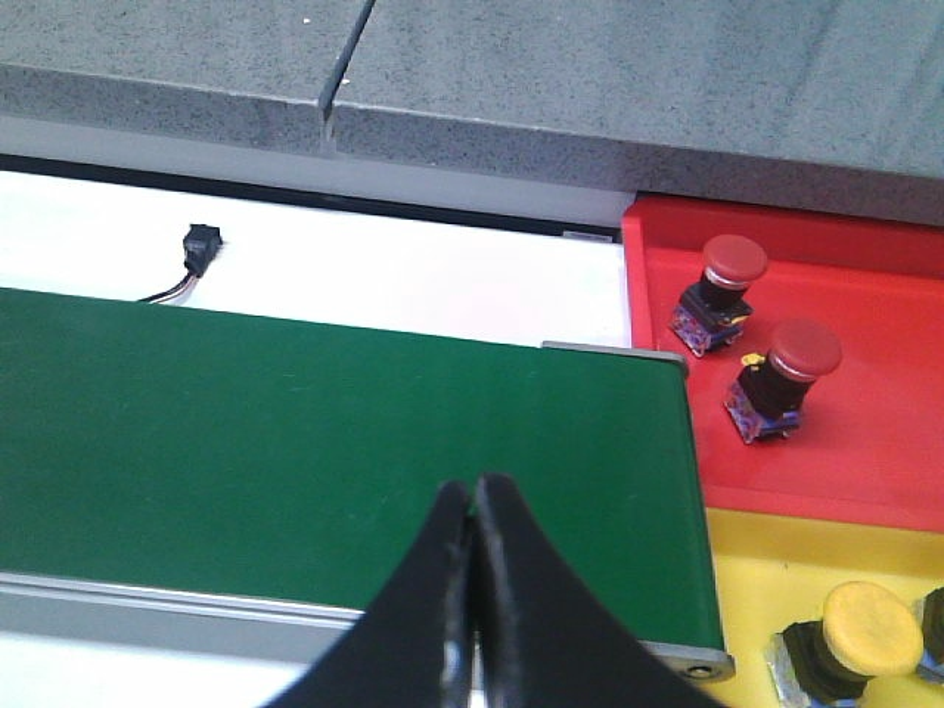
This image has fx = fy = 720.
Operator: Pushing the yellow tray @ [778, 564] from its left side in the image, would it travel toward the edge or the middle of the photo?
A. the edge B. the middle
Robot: A.
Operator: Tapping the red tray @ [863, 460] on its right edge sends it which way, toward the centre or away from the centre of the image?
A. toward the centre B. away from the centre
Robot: A.
